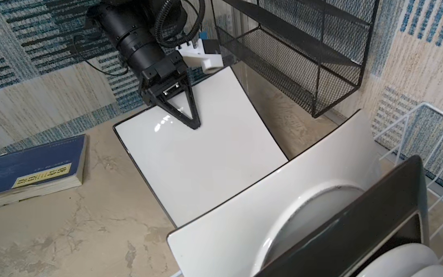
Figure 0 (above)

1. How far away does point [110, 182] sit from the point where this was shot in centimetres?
53.2
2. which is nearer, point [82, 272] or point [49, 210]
point [82, 272]
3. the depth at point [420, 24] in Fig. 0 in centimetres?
39.2
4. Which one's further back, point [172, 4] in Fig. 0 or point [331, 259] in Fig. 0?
point [172, 4] in Fig. 0
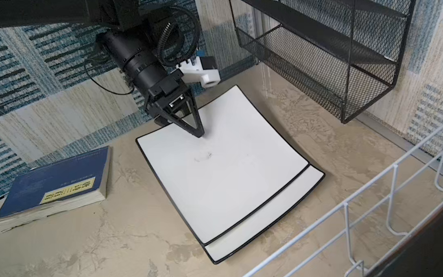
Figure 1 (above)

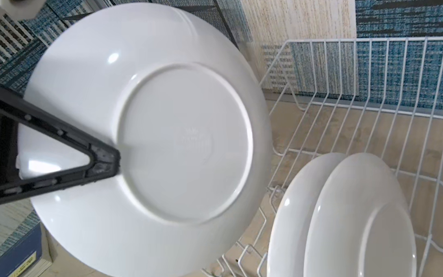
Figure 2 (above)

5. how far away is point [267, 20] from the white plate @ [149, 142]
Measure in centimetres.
42.6
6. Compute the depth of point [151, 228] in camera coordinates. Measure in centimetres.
19.0
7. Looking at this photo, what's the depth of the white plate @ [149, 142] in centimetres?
19.1
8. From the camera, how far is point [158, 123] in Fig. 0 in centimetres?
45.1
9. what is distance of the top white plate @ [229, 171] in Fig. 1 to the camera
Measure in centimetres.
48.2
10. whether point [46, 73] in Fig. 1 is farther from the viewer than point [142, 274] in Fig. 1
Yes.
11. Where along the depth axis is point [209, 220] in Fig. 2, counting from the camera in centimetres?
20.1
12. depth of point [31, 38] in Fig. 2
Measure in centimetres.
70.5
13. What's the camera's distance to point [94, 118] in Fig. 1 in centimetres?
67.7
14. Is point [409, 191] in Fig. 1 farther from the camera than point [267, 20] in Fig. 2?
No.
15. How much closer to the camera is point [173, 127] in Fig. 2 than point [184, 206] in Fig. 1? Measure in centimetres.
26.5
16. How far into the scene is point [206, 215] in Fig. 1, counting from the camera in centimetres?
43.2
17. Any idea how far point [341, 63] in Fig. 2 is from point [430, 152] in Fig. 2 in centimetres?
21.1
